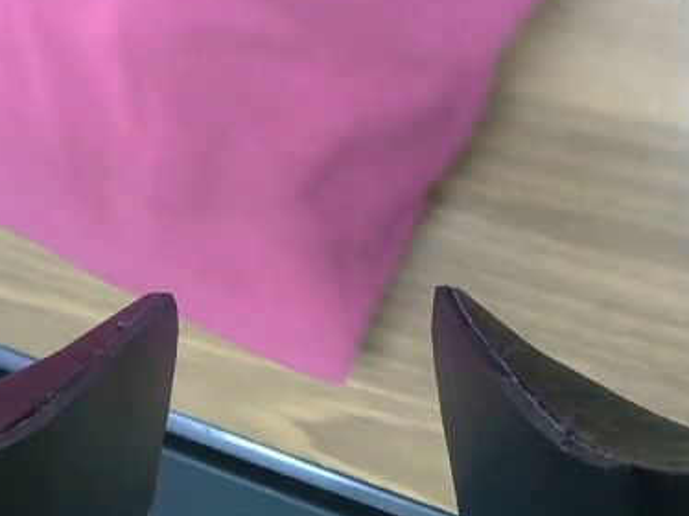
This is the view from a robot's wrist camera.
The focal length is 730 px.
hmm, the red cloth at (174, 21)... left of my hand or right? left
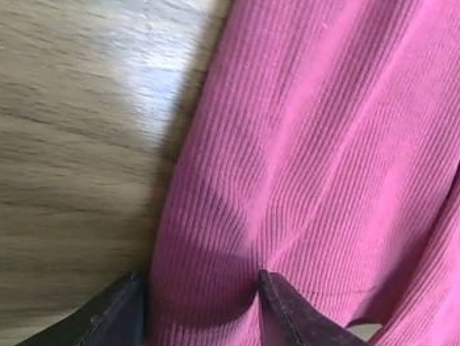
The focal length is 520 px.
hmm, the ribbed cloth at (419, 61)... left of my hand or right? right
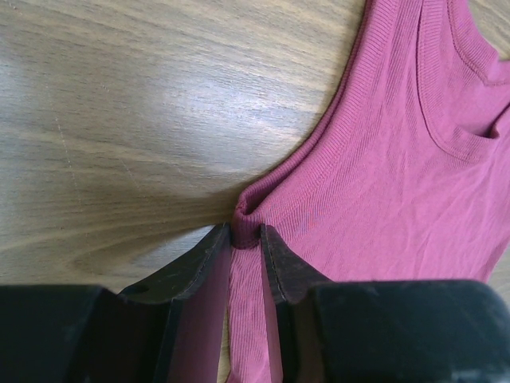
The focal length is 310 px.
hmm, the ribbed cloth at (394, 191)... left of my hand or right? right
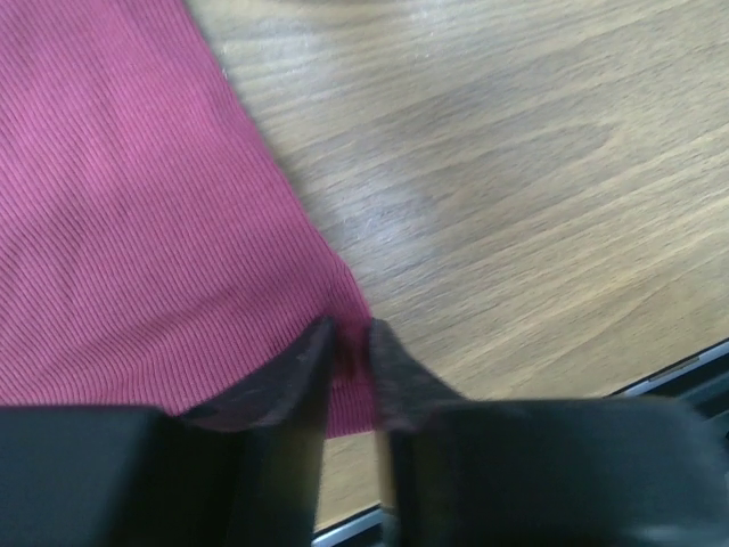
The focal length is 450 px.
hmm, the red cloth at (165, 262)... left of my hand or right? left
